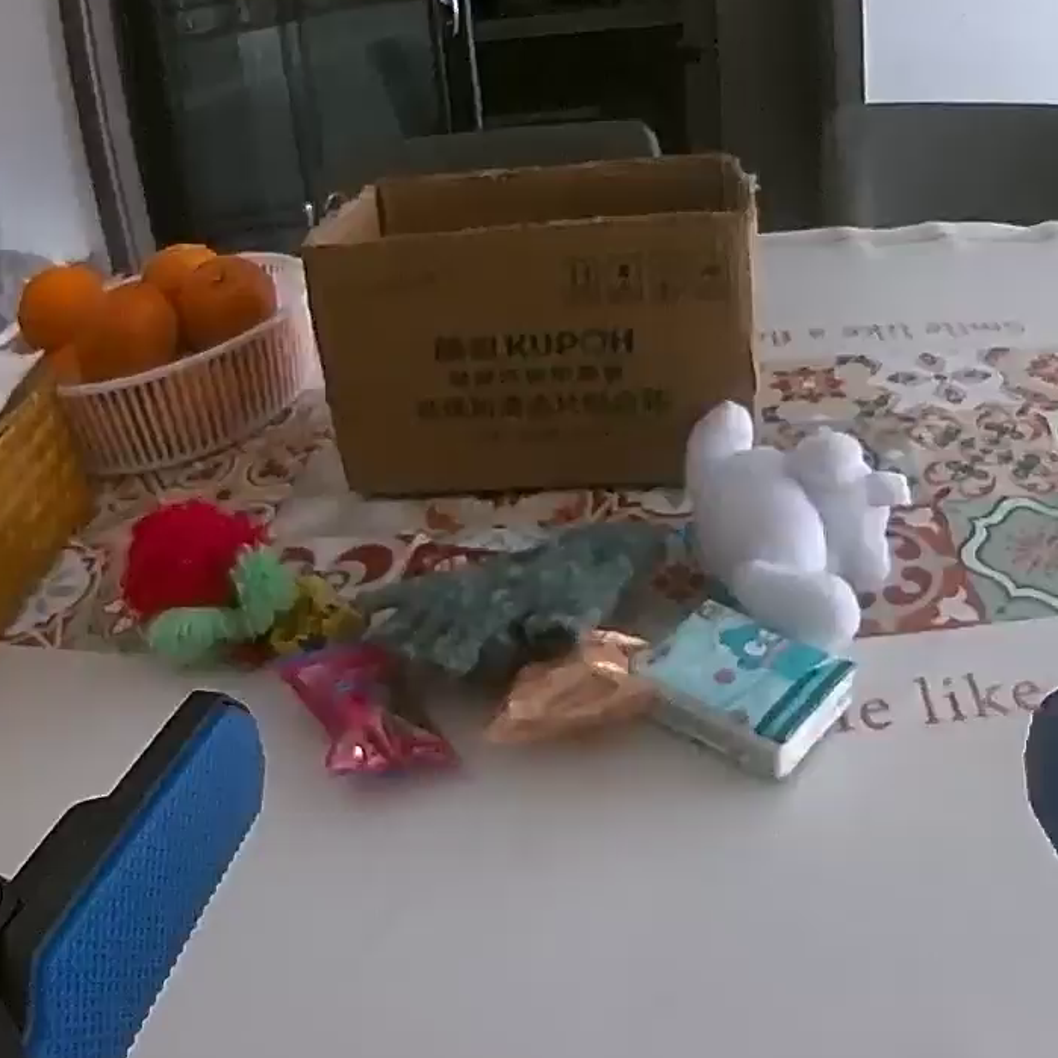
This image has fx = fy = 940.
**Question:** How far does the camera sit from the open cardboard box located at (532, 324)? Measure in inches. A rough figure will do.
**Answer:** 18

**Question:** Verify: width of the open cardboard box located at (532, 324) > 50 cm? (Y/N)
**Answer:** N.

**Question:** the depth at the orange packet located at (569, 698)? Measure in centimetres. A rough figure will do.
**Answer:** 33

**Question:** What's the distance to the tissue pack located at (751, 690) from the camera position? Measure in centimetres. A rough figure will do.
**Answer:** 33

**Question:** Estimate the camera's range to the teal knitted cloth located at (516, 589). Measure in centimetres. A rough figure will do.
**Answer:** 37

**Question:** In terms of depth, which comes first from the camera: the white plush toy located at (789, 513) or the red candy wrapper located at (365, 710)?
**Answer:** red candy wrapper

